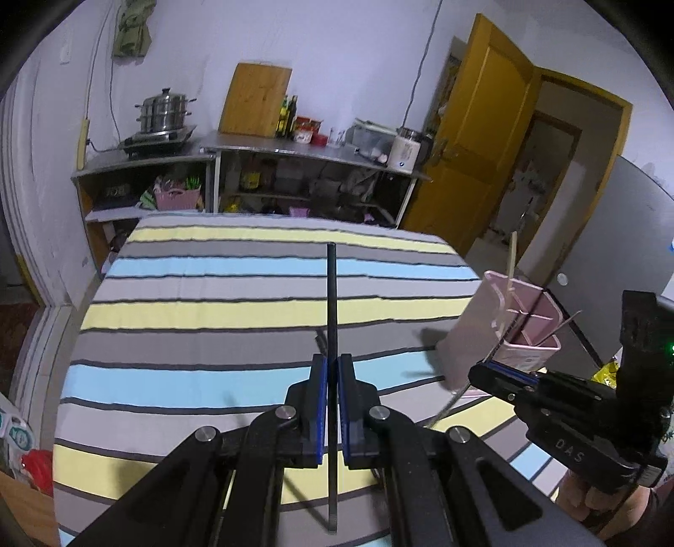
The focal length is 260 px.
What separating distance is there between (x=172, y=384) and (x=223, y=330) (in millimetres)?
94

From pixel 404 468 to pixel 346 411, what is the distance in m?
0.030

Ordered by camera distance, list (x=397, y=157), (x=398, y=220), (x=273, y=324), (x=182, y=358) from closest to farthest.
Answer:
(x=182, y=358), (x=273, y=324), (x=397, y=157), (x=398, y=220)

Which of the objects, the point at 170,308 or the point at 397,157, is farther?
the point at 397,157

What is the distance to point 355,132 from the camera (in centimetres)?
131.8

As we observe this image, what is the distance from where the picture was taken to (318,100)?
1.193m

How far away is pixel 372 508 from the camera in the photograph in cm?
17.9

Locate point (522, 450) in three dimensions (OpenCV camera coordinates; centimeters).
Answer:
(26.5, 21.9, 24.0)

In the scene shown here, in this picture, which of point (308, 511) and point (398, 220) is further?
point (398, 220)

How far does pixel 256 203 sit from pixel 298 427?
5.151ft

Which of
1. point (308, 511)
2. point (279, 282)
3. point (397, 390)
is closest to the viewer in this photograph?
point (308, 511)

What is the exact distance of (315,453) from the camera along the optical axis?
2.38 inches

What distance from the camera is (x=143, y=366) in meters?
0.221

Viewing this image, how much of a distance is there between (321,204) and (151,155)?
0.947 meters

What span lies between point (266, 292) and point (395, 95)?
163.4 centimetres

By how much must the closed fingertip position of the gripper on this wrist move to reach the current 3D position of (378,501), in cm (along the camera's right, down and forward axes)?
(4.3, 16.2, 5.4)

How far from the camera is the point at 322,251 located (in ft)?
1.541

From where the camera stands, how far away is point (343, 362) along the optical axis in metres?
0.110

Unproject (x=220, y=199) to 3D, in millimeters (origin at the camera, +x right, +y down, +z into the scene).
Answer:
(-604, -507, 1222)

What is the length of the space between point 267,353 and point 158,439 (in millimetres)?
160

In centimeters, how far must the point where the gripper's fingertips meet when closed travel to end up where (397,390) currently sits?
19.4

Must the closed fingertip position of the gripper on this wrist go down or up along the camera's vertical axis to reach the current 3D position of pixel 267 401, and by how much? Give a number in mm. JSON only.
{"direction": "down", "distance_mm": 75}

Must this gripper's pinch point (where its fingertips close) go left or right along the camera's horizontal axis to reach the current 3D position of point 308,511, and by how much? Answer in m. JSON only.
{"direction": "left", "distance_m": 0.022}

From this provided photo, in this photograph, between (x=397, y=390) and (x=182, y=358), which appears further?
(x=397, y=390)

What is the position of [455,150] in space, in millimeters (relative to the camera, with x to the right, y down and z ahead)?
(736, -870, 1269)

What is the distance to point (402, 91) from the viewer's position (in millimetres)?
1247

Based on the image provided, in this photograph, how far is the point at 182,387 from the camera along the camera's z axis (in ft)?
0.735
